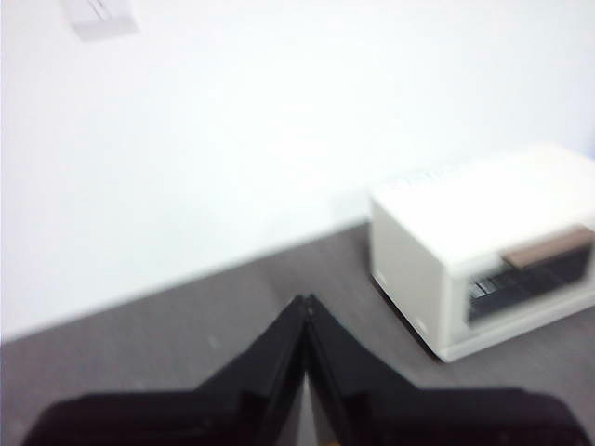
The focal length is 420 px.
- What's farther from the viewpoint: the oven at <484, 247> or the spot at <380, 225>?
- the spot at <380, 225>
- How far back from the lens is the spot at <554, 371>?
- approximately 59.2 cm
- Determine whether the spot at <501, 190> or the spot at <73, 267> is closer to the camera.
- the spot at <501, 190>
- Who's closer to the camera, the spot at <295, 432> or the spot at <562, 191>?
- the spot at <295, 432>
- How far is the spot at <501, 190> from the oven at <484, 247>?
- approximately 13.4 cm
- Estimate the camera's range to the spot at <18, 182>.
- approximately 66.0 cm
